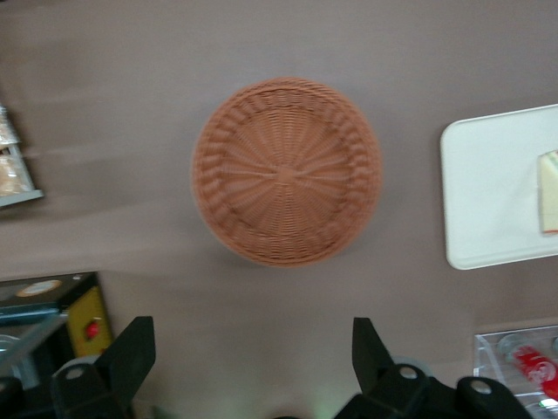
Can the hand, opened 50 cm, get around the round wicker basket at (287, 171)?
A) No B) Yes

B) Yes

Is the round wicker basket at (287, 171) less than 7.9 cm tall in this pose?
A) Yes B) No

A) Yes

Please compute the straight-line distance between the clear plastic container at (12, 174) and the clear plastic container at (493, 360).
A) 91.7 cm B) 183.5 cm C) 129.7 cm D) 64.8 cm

A) 91.7 cm

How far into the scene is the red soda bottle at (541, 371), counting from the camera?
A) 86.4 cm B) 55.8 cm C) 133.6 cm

B) 55.8 cm

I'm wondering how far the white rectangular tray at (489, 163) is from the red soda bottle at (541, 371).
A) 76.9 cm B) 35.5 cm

B) 35.5 cm

